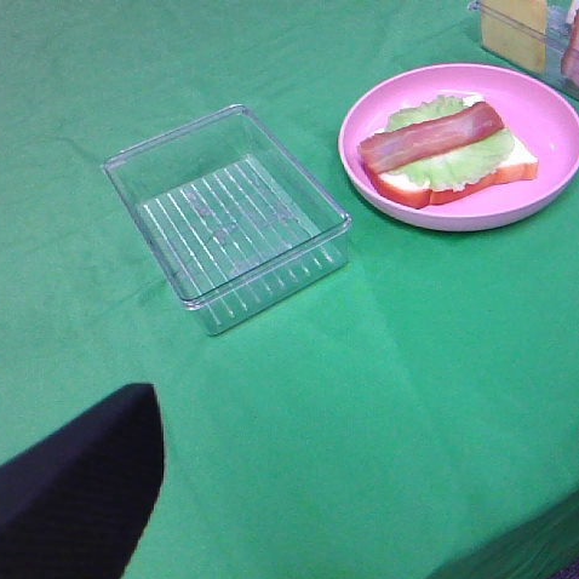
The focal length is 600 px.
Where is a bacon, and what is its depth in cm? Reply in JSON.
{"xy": [389, 150], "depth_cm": 51.5}
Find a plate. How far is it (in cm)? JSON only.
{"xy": [534, 109], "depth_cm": 56.0}
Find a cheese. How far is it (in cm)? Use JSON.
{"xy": [521, 45], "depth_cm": 61.2}
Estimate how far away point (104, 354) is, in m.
0.436
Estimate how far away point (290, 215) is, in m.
0.513
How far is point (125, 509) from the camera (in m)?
0.104
